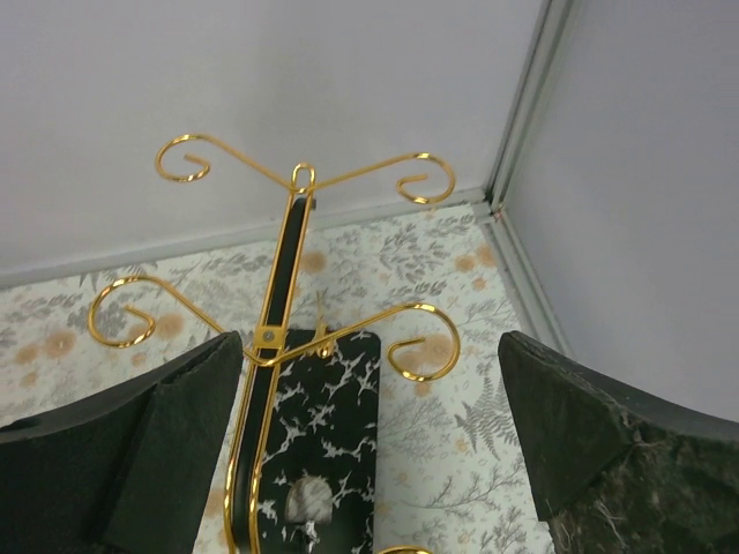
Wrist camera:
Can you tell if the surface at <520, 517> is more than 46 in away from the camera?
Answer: No
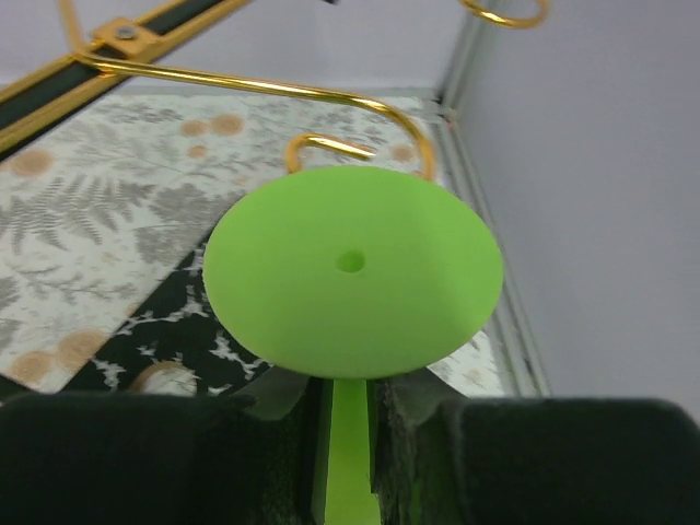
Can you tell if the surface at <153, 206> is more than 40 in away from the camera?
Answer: No
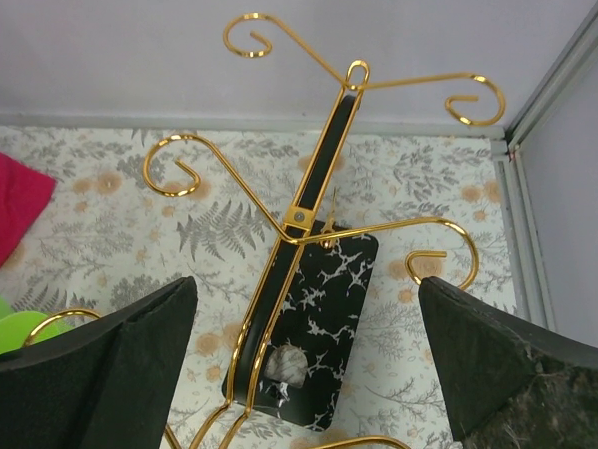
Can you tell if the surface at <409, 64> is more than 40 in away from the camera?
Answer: No
